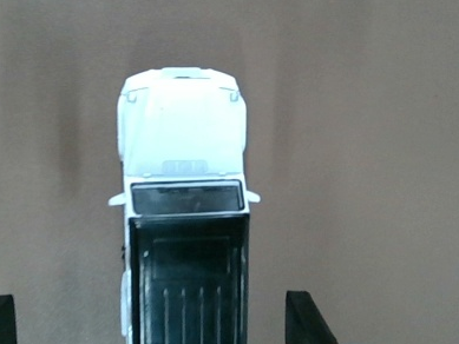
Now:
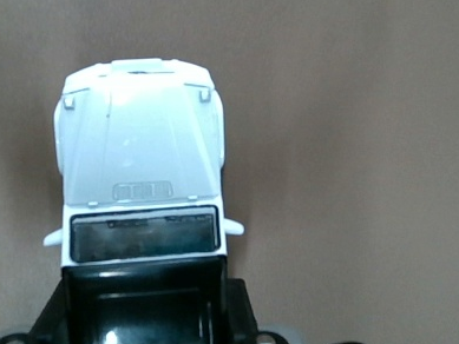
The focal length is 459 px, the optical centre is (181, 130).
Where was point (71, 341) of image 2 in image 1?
on the gripper
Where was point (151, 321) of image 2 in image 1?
moved
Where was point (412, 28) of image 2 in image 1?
[399, 200]
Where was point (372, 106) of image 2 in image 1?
[368, 257]
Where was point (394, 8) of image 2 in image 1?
[386, 186]
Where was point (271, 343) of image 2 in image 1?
on the gripper
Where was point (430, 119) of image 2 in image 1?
[412, 265]
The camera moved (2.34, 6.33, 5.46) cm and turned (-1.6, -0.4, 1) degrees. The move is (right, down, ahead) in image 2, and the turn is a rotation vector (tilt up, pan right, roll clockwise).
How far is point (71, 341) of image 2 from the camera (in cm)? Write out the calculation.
In image 1: it moves with the camera, so can't triangulate
Depth by eye ≈ 12.8 cm
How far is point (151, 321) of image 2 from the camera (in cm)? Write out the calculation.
In image 1: it moved, so can't triangulate
Depth by eye ≈ 12.7 cm
